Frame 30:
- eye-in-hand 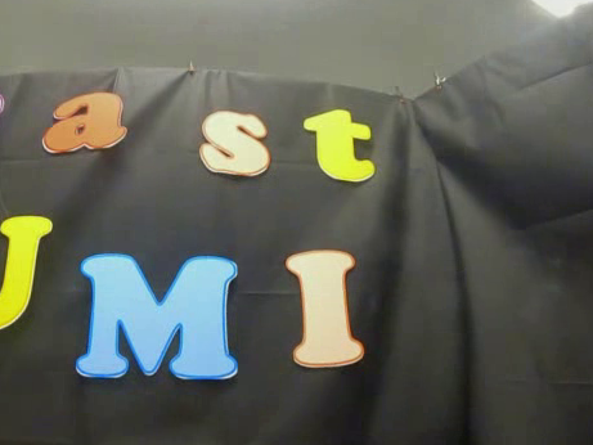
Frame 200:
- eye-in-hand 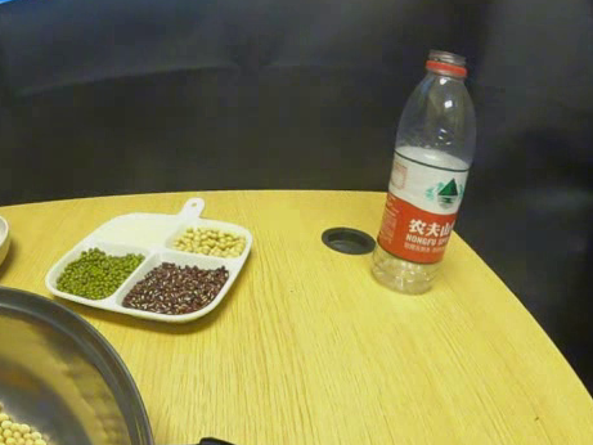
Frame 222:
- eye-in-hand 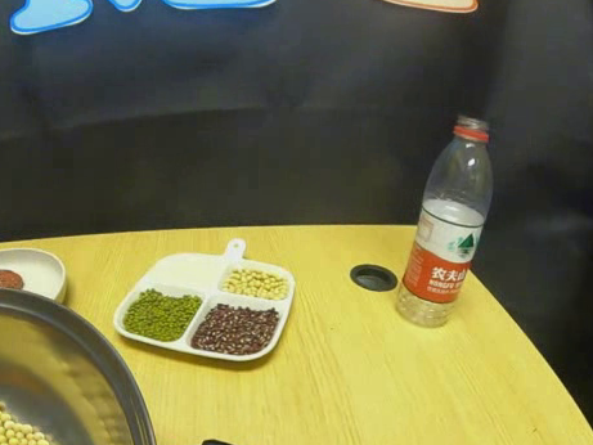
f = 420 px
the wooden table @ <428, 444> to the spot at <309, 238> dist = 0.371 m
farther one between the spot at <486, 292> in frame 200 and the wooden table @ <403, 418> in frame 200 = the spot at <486, 292> in frame 200
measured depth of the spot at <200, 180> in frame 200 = 0.558 m
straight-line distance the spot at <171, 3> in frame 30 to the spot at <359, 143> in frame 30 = 1.719 m
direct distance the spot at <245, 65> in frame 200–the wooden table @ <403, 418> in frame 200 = 0.476 m
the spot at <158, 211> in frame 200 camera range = 0.479 m
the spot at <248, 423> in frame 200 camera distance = 0.209 m
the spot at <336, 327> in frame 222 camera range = 0.396 m
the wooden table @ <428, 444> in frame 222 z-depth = 0.262 m
